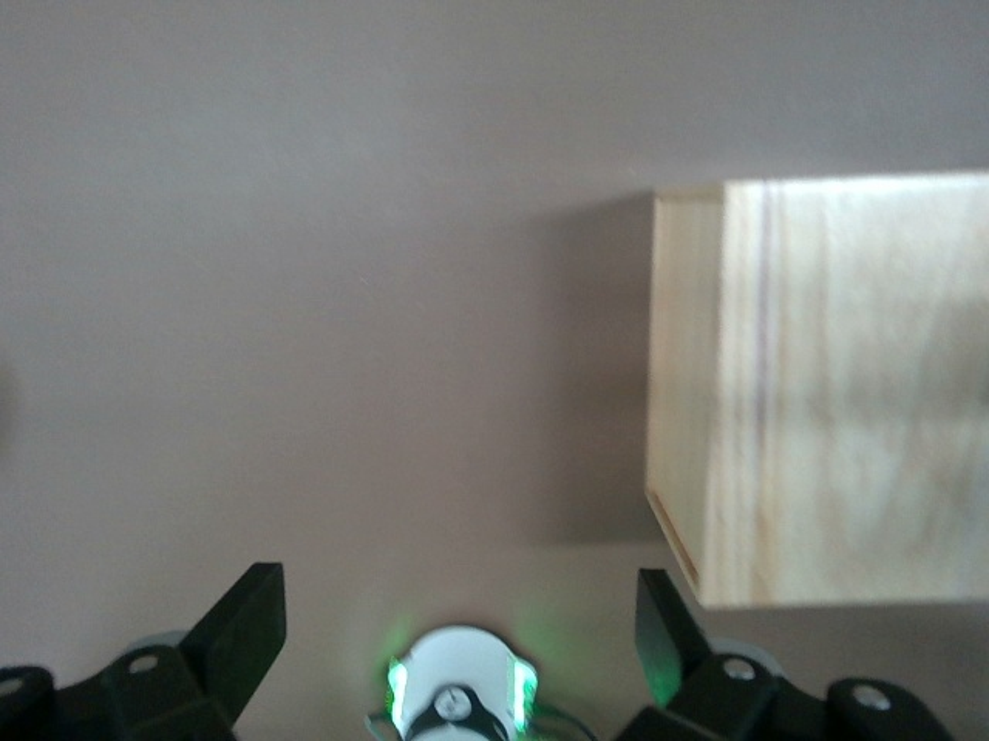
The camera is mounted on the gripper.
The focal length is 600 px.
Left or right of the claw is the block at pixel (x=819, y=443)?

right

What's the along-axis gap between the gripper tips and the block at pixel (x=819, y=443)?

11.8 in

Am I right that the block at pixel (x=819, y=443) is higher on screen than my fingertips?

yes

